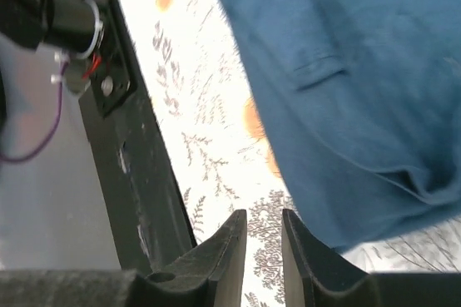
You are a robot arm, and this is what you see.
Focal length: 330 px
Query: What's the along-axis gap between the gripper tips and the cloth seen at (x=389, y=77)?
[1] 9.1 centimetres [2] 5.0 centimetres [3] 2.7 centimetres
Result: 1
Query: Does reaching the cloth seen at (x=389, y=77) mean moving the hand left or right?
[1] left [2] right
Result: 2
